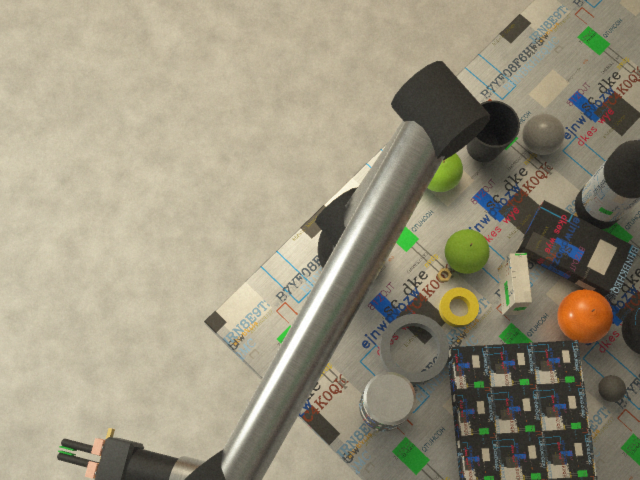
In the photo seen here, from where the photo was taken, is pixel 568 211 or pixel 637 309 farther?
pixel 568 211

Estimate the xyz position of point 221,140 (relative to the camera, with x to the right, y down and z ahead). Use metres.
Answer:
(-0.259, -0.262, 2.450)

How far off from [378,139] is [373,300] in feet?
3.511

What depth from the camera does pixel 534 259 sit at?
146.3 cm

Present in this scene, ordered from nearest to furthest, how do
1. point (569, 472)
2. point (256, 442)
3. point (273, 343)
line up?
1. point (256, 442)
2. point (569, 472)
3. point (273, 343)

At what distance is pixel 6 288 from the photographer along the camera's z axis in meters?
2.326

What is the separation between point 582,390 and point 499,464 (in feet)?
0.545

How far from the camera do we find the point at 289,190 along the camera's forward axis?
2.413 meters

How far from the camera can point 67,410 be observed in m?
2.243

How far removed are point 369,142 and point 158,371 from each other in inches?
31.56

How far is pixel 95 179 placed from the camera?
2412 millimetres

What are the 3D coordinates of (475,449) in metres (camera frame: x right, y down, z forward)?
(0.224, 0.301, 1.339)

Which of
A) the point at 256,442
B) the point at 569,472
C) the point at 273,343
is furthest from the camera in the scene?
the point at 273,343

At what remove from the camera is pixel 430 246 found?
1.480 meters

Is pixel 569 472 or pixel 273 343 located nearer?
pixel 569 472

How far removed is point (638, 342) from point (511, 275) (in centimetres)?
22.0

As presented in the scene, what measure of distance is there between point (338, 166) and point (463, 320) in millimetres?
1070

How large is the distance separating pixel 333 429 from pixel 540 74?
2.250 ft

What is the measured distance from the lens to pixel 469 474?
4.360 ft

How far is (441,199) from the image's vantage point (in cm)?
150.3

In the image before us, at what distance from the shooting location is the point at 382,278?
146.3 cm

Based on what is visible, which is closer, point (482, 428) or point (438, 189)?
point (482, 428)

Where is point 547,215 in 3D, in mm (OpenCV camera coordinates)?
(356, -38, 1456)
